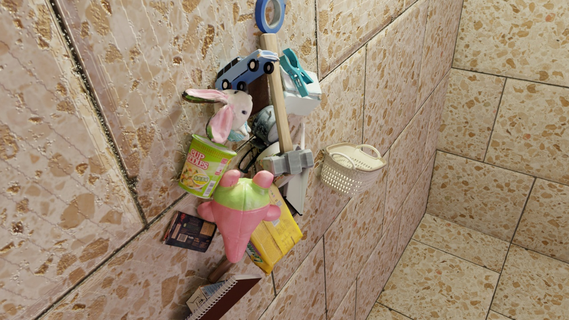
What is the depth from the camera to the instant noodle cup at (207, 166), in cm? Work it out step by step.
Opposite edges: (216, 142), (193, 194)
Actual span across the line of sight ≈ 11.6 cm
Span in the image = sqrt((216 - 193)^2 + (194 - 142)^2) = 57 px
Focal length ≈ 410 px
Depth = focal length * actual span / span in the image = 410 * 11.6 / 57 = 83.4 cm
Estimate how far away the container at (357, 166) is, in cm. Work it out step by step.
Opposite edges: (322, 164), (386, 164)
Actual span across the line of sight ≈ 22.5 cm
Span in the image = 386 - 322 = 64 px
Depth = focal length * actual span / span in the image = 410 * 22.5 / 64 = 144.1 cm
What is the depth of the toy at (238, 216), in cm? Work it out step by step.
Opposite edges: (265, 170), (231, 263)
Actual span across the line of sight ≈ 22.3 cm
Span in the image = sqrt((265 - 231)^2 + (263 - 170)^2) = 99 px
Depth = focal length * actual span / span in the image = 410 * 22.3 / 99 = 92.4 cm
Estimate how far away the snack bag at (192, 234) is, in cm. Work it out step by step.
Opposite edges: (167, 228), (211, 241)
Actual span across the line of sight ≈ 10.2 cm
Span in the image = sqrt((211 - 167)^2 + (241 - 228)^2) = 46 px
Depth = focal length * actual span / span in the image = 410 * 10.2 / 46 = 90.9 cm
